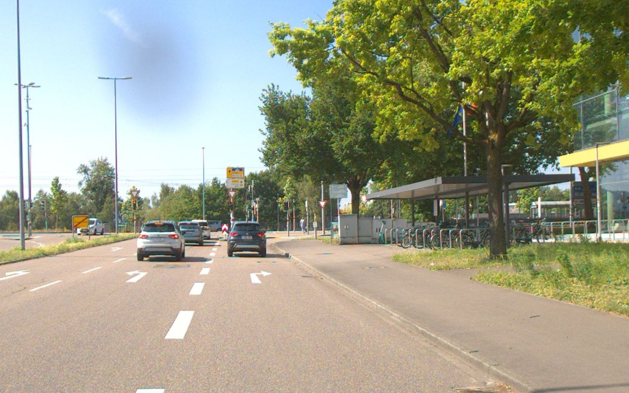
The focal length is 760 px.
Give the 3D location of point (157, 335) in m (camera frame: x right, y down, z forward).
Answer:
(-2.15, 1.82, 10.33)

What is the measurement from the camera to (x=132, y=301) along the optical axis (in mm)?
14710

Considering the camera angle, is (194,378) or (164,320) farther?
(164,320)

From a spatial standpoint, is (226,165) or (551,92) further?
(226,165)

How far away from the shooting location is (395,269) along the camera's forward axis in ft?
73.1

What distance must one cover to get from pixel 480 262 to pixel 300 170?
25310 millimetres

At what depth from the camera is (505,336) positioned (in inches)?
379

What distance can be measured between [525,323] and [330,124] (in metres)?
33.7

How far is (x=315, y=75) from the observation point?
21999 millimetres

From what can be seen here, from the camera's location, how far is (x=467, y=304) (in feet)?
43.5

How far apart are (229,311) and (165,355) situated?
4.55 m

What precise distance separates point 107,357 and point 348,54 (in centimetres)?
1486

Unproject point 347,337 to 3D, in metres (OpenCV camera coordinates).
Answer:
(0.45, 1.85, 10.45)

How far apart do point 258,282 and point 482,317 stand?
30.3ft

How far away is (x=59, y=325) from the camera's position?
1114cm

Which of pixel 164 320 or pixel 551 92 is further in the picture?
pixel 551 92

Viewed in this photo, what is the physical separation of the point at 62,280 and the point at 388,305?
34.0 feet

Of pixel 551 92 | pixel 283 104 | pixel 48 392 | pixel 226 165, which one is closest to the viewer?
pixel 48 392

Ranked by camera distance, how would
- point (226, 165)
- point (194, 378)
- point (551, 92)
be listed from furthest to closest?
point (226, 165)
point (551, 92)
point (194, 378)

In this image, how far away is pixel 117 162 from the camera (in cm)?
5981

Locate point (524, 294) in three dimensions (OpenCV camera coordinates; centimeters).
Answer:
(395, 175, 1445)

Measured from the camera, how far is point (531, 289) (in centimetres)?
1480

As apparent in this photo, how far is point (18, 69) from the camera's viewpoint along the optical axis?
32.5 m
